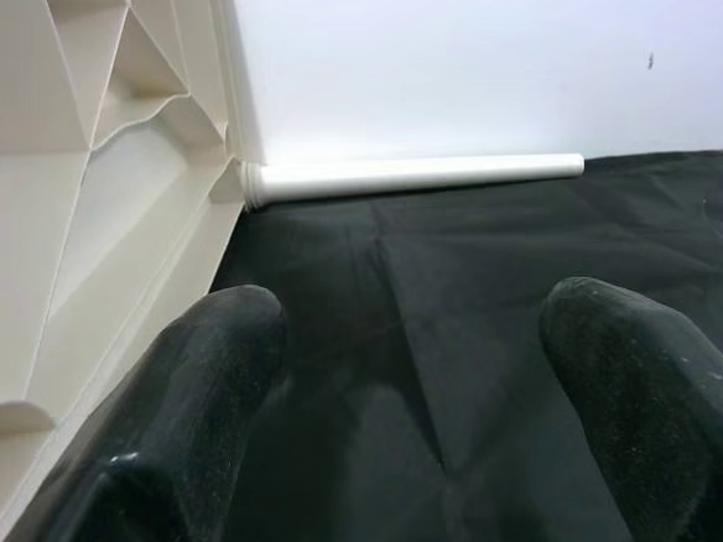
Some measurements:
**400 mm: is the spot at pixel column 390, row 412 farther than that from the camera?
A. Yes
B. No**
B. No

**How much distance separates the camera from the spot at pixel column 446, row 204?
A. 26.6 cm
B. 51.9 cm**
B. 51.9 cm

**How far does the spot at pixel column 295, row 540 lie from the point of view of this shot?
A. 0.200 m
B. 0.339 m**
A. 0.200 m

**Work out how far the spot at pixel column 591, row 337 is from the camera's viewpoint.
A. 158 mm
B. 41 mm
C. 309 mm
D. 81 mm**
D. 81 mm

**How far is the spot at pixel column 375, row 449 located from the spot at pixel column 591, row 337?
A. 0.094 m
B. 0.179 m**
B. 0.179 m

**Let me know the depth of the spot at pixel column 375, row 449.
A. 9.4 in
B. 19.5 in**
A. 9.4 in

